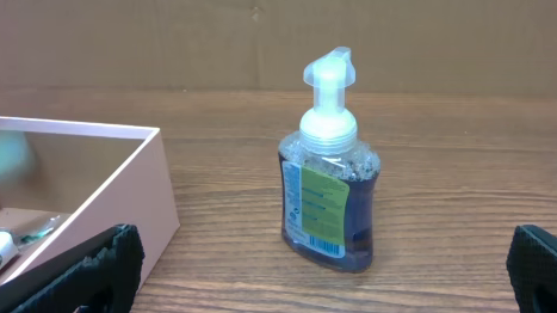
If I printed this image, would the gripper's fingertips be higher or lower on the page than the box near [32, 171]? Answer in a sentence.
The gripper's fingertips are lower in the image.
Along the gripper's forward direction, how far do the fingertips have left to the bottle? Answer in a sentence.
For the fingertips to be even with the bottle, the arm must advance 162 mm.
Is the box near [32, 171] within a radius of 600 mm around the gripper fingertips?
Yes
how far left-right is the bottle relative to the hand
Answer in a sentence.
The off-center distance of the bottle from the gripper centerline is 6 mm to the right.
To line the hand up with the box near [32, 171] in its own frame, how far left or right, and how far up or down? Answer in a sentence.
The sideways and vertical offset from the gripper's axis to the box near [32, 171] is 261 mm to the left and 126 mm down.
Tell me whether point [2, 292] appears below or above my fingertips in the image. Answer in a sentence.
Point [2, 292] appears below the fingertips in the image.
